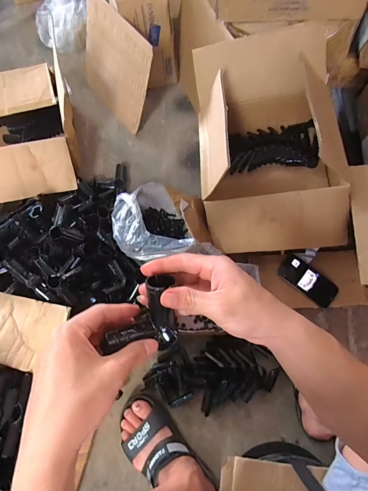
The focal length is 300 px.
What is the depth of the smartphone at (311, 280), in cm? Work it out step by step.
Opposite edges: (282, 261), (334, 300)
Physical size across the line of sight ≈ 16.2 cm
Apparent size = √((334 - 282)² + (300 - 261)²) = 65 px
Depth = focal length · physical size / apparent size = 300 · 16.2 / 65 = 74.8 cm
